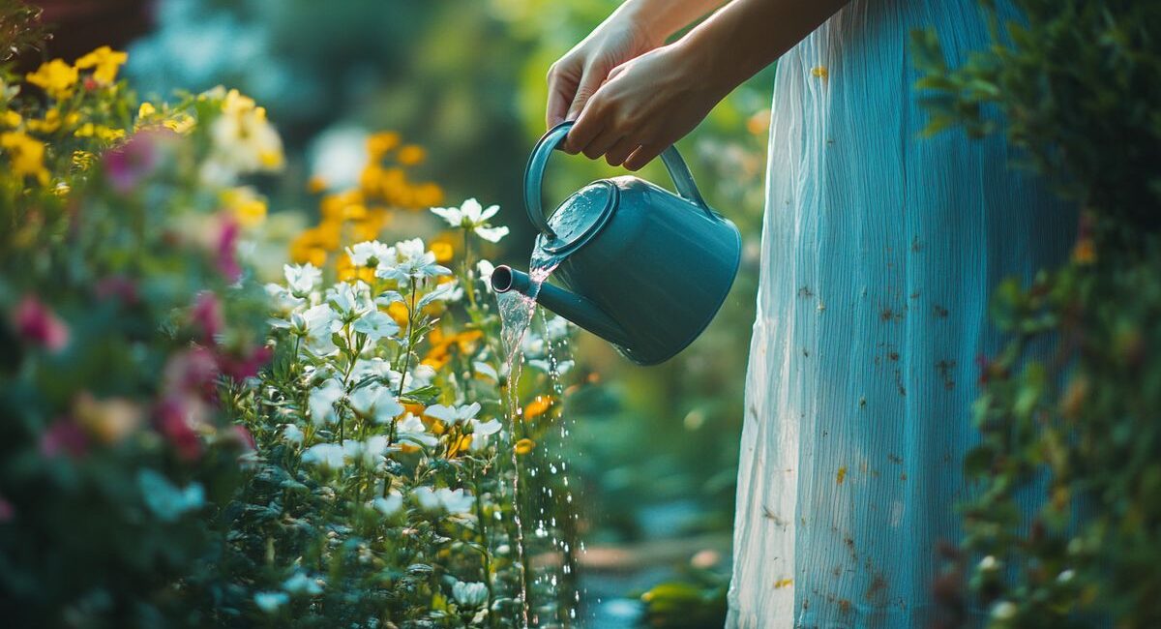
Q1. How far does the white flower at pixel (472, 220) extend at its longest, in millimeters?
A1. 78 millimeters

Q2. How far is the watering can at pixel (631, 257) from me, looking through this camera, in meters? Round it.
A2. 1.34 meters

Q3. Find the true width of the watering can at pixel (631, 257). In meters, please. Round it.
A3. 0.18 meters

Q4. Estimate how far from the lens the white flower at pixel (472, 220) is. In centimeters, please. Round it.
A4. 151 centimeters

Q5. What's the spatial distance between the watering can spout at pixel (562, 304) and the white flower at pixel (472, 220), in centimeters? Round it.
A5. 21 centimeters

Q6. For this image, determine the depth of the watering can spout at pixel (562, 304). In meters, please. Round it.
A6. 1.34 meters

